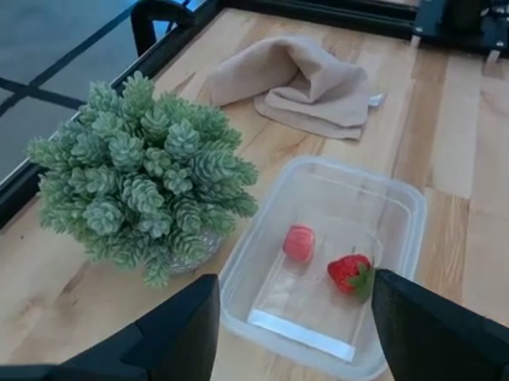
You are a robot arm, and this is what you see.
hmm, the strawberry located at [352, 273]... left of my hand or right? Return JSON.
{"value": "right"}
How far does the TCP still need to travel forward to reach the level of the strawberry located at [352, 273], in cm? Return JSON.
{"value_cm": 17.3}
